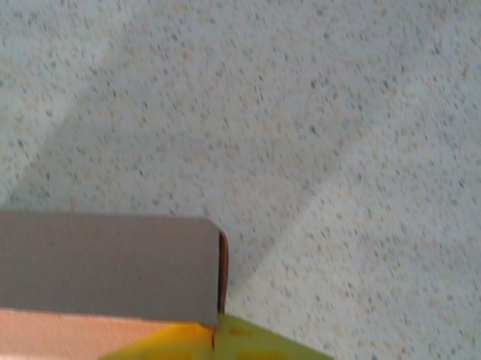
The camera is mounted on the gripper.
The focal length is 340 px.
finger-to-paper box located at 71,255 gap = 5 centimetres
